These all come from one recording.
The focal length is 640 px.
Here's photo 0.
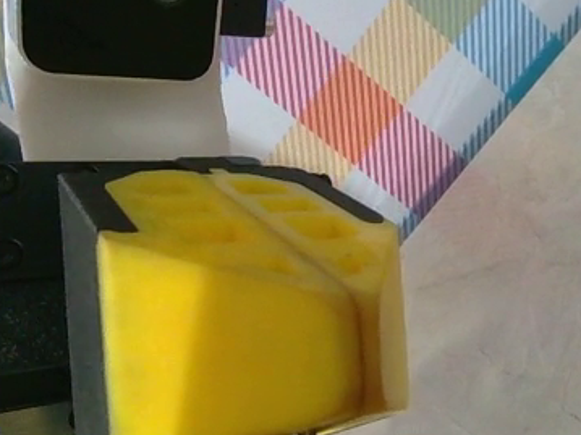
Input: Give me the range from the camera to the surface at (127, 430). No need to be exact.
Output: about 85 millimetres
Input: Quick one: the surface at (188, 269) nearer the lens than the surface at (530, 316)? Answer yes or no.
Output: yes
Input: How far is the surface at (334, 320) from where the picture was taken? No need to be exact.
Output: about 77 millimetres
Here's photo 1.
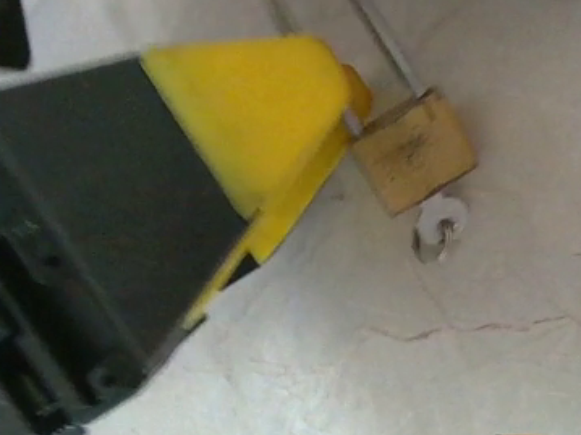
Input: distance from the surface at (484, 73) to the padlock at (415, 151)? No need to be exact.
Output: about 31 millimetres
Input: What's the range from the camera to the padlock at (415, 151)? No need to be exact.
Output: about 184 millimetres
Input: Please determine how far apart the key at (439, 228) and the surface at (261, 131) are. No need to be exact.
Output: about 94 millimetres
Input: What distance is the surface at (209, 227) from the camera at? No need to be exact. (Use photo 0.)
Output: about 96 millimetres
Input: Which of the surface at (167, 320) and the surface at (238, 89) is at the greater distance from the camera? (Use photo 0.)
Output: the surface at (238, 89)
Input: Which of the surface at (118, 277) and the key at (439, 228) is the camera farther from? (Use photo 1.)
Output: the key at (439, 228)
